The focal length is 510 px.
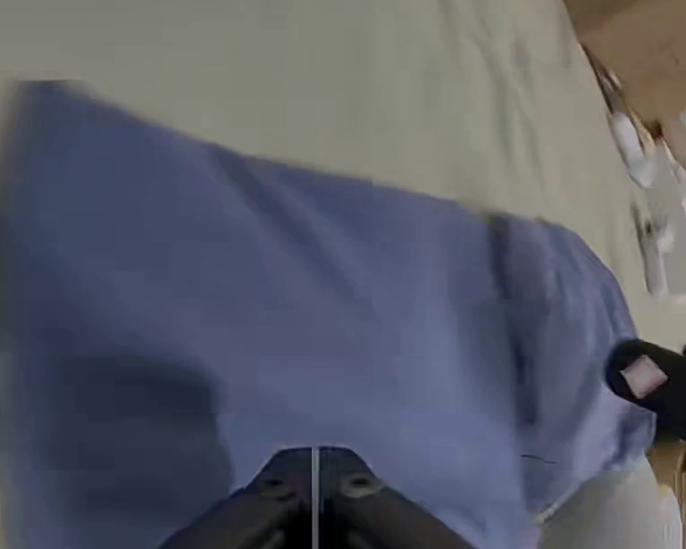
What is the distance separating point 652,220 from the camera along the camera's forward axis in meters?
0.73

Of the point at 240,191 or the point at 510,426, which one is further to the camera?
the point at 510,426

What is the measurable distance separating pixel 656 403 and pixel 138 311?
26.1 centimetres

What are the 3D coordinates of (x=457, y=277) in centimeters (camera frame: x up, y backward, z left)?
(-0.2, -24.7, -5.7)

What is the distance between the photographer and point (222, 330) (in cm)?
15.1

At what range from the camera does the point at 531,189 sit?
1.197ft

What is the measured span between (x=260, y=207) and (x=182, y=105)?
0.05m

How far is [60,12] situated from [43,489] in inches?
5.78

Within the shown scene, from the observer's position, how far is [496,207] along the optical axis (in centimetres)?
31.3

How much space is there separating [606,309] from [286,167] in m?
0.27

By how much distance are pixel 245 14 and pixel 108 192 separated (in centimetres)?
11.0

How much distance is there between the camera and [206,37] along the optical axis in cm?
17.9

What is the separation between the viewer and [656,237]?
664 millimetres

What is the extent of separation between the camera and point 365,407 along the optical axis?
183 mm

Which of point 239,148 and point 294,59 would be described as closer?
point 239,148

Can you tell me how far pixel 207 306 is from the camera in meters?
0.15

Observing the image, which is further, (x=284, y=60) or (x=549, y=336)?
(x=549, y=336)

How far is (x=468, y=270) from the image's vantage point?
0.26 meters

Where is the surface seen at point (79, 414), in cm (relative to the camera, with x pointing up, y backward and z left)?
(-3.8, -11.9, 6.9)

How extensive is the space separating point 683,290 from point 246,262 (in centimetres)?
84.2

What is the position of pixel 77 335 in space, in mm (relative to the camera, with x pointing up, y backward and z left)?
(-17, -123, 70)

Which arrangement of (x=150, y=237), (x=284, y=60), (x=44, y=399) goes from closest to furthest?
(x=44, y=399) → (x=150, y=237) → (x=284, y=60)

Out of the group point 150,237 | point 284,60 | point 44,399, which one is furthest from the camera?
point 284,60
